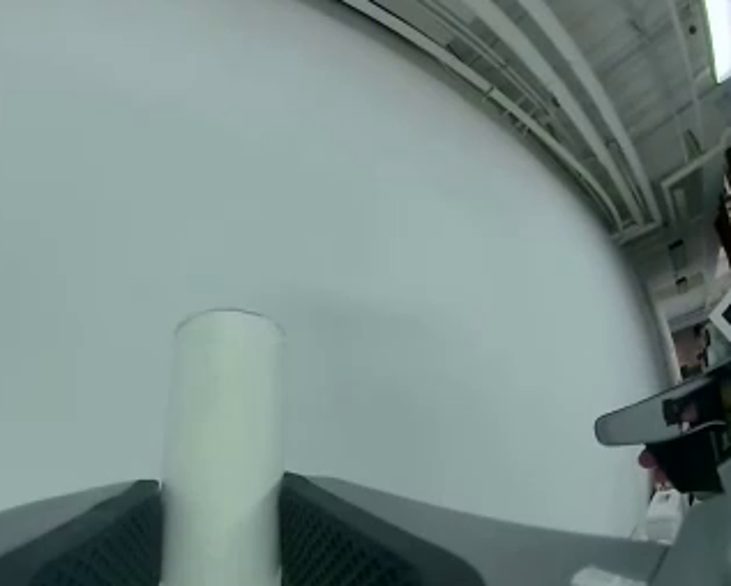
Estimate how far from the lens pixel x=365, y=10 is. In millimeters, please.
1090 mm

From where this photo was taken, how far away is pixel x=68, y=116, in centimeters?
31.1 cm

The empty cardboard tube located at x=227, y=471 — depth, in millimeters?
95 mm

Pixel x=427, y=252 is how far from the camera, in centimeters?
71.1 cm

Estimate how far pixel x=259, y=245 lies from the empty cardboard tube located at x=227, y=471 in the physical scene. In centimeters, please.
37.7 cm

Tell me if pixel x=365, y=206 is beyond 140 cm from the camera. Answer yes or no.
No

